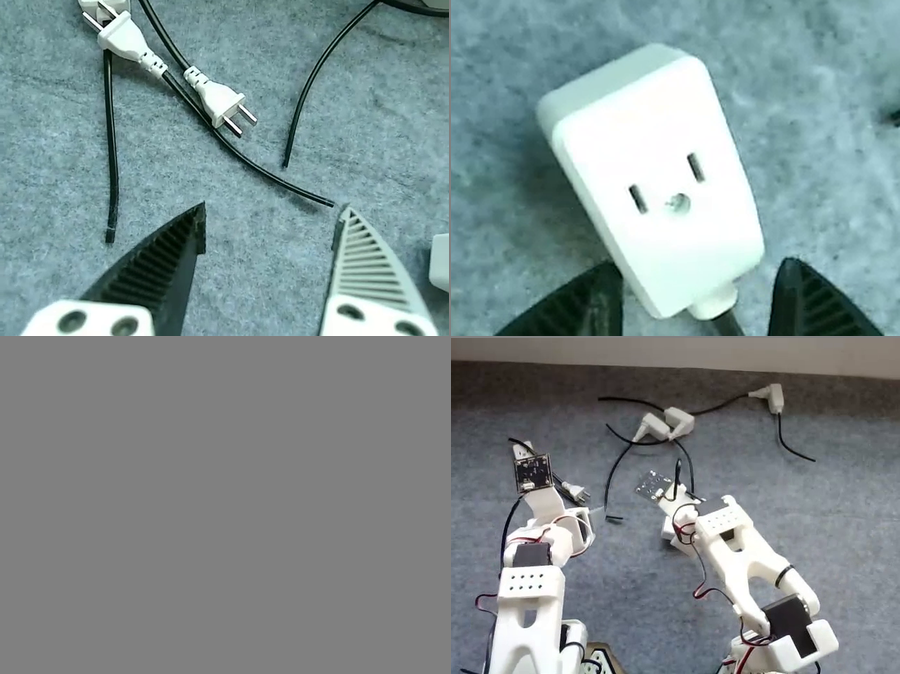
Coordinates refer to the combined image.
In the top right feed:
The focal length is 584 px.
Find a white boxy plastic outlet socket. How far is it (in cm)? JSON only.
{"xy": [652, 168], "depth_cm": 10.5}
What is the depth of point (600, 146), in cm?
10.2
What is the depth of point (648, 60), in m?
0.104
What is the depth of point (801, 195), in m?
0.138
